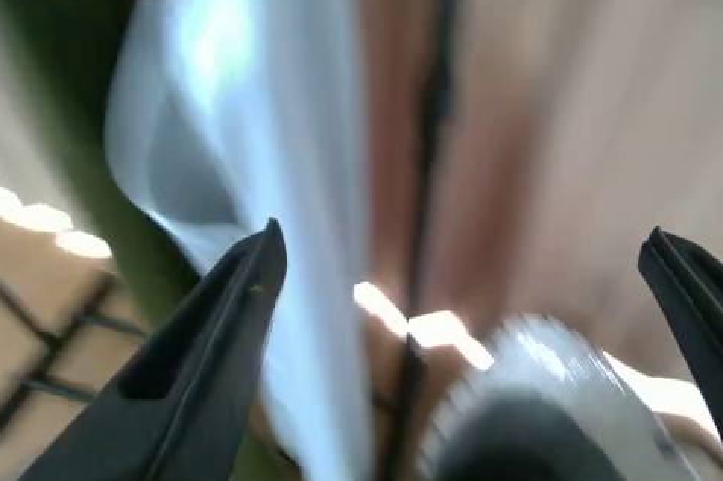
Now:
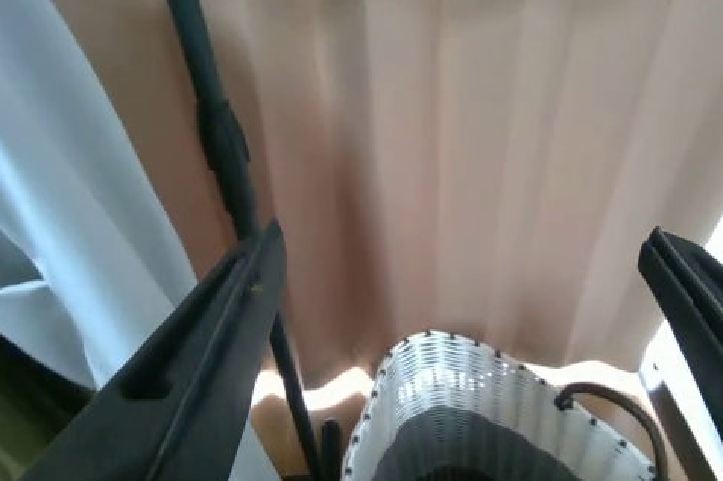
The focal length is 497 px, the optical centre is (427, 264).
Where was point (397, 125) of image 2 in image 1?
[590, 108]
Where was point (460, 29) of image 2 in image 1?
[705, 25]
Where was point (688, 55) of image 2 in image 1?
out of view
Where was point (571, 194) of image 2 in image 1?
out of view
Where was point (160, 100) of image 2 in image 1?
[369, 24]
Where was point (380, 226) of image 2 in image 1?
[531, 200]
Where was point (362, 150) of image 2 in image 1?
[544, 123]
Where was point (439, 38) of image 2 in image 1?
[676, 30]
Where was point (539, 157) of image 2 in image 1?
out of view
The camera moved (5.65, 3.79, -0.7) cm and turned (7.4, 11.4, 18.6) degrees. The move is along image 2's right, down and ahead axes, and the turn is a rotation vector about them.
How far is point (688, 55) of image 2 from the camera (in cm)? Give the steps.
In image 1: out of view, so can't triangulate
Estimated depth ≈ 65.9 cm
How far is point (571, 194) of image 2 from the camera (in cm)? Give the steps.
In image 1: out of view, so can't triangulate
Estimated depth ≈ 81.2 cm
